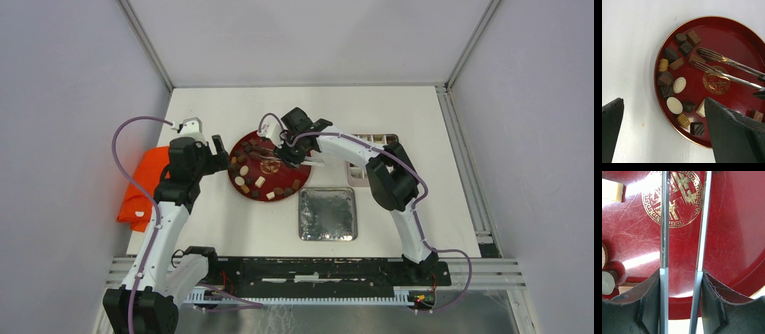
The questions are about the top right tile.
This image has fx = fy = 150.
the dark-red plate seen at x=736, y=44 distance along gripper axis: 22.8 cm
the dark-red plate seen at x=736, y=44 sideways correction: right by 18.5 cm
